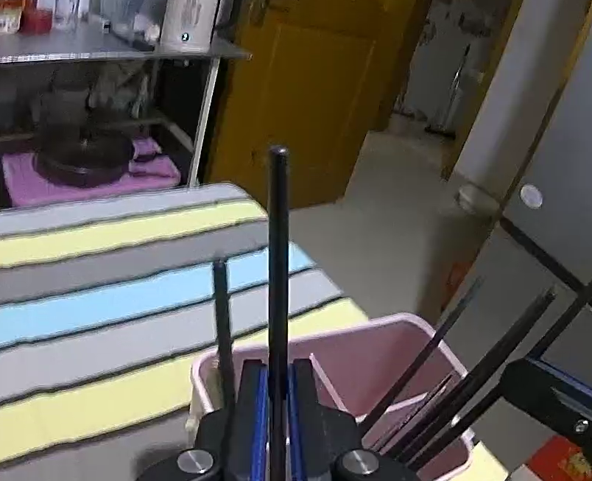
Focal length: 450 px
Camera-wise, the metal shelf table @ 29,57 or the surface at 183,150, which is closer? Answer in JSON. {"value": "metal shelf table @ 29,57"}
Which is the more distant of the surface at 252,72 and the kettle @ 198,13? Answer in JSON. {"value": "surface at 252,72"}
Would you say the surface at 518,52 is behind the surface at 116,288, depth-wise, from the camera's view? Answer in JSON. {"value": true}
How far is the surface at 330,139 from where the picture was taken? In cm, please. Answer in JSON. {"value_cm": 193}
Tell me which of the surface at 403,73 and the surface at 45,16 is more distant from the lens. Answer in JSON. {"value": "surface at 403,73"}
